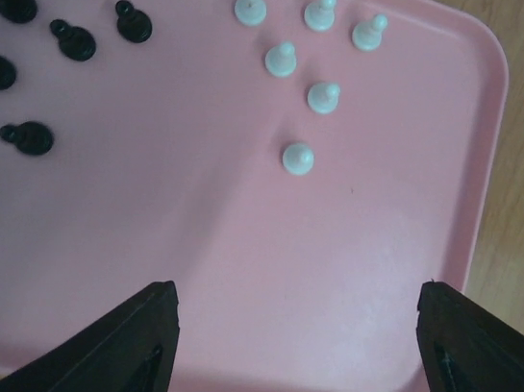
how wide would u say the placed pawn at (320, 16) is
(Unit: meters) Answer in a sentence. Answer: To fit around the placed pawn at (320, 16), the fingers should spread 0.014 m.
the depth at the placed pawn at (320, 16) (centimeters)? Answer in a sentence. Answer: The range from the camera to the placed pawn at (320, 16) is 18.9 cm.
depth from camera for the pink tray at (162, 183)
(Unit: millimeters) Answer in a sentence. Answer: The pink tray at (162, 183) appears at a camera distance of 181 mm.
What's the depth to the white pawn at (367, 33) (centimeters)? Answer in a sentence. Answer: From where the picture was taken, the white pawn at (367, 33) is about 19.0 cm away.
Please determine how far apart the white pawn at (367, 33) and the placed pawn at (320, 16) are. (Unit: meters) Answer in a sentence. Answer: The distance from the white pawn at (367, 33) to the placed pawn at (320, 16) is 0.025 m.
